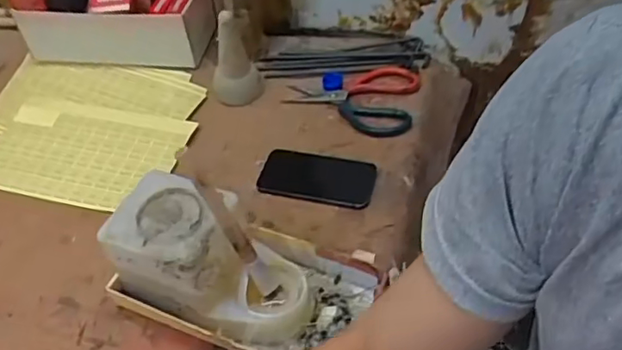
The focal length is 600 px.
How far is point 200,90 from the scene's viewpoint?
35.85 inches

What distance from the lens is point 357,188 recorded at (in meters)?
0.766

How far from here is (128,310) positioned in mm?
664

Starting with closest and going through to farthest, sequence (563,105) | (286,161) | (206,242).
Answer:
(563,105), (206,242), (286,161)

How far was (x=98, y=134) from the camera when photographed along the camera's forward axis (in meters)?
0.854

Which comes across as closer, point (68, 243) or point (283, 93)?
point (68, 243)

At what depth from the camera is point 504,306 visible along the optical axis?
336 mm

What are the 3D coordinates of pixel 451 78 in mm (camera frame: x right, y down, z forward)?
(233, -159, 989)

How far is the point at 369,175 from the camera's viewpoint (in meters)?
0.782

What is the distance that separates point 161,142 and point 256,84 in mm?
171

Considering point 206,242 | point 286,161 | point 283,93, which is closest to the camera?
point 206,242

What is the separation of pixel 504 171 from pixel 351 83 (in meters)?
0.618

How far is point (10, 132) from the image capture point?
2.915 ft

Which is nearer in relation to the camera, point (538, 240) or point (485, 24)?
point (538, 240)

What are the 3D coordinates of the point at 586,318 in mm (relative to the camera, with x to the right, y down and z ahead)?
(135, 70, 293)

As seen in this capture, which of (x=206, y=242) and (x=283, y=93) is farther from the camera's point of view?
(x=283, y=93)

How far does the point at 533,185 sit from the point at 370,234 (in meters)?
0.423

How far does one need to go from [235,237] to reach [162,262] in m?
0.073

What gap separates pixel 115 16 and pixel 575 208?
773mm

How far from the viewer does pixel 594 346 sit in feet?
0.962

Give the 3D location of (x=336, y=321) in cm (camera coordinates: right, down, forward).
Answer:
(2.6, 15.2, 61.9)

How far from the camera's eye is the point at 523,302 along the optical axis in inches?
13.20

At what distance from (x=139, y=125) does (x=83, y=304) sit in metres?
0.286
